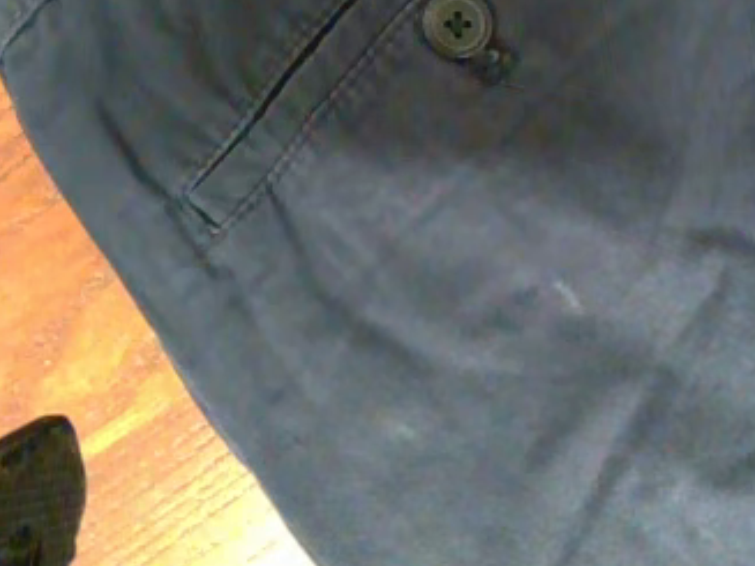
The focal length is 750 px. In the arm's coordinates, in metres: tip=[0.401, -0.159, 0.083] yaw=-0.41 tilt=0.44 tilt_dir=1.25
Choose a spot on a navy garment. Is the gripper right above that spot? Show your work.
Navy garment: at (525, 287)
Where the gripper would land: (458, 360)
Error right in the picture ≈ 0.014 m
Error up in the picture ≈ 0.017 m
Picture right, in the arm's axes = (cos(yaw), sin(yaw)) = (cos(-0.41), sin(-0.41)) = (0.917, -0.399)
Picture up, in the arm's axes = (-sin(yaw), cos(yaw)) = (0.399, 0.917)
Move = error right × picture right + error up × picture up = 0.014 × (0.917, -0.399) + 0.017 × (0.399, 0.917) = (0.020, 0.010) m
Target = tip + move = (0.401, -0.159) + (0.020, 0.010) = (0.421, -0.149) m
Length of the move = √(0.020² + 0.010²) = 0.022 m
Lined up (within 0.02 m)? 0.022 ≥ 0.02, so no
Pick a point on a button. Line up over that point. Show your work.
Button: at (458, 15)
Where the gripper would land: (458, 360)
Error right in the picture ≈ -0.001 m
Error up in the picture ≈ 0.077 m
Picture right, in the arm's axes = (cos(yaw), sin(yaw)) = (cos(-0.41), sin(-0.41)) = (0.917, -0.399)
Picture up, in the arm's axes = (-sin(yaw), cos(yaw)) = (0.399, 0.917)
Move = error right × picture right + error up × picture up = -0.001 × (0.917, -0.399) + 0.077 × (0.399, 0.917) = (0.030, 0.071) m
Target = tip + move = (0.401, -0.159) + (0.030, 0.071) = (0.431, -0.088) m
Length of the move = √(0.030² + 0.071²) = 0.077 m
Lined up before the move (within 0.02 m)? 0.077 ≥ 0.02, so no
